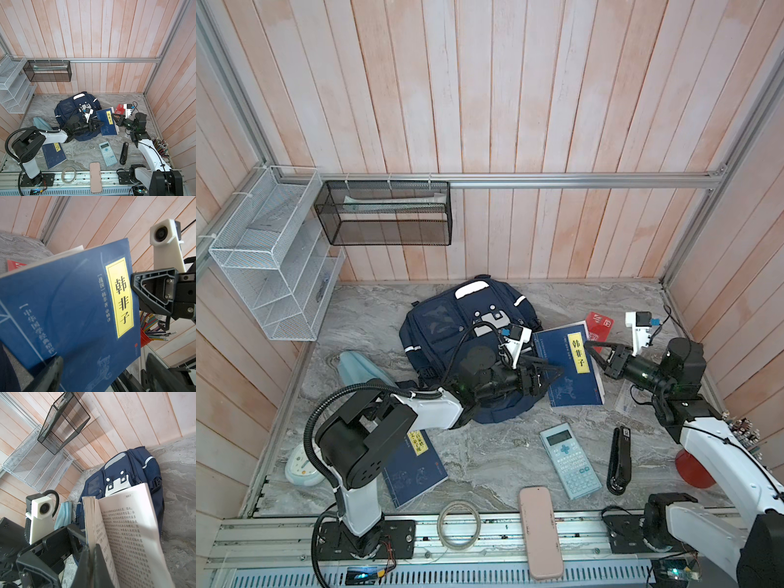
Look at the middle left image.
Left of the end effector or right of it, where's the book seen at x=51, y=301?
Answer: left
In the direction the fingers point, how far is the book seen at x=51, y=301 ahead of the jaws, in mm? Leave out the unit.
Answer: 10
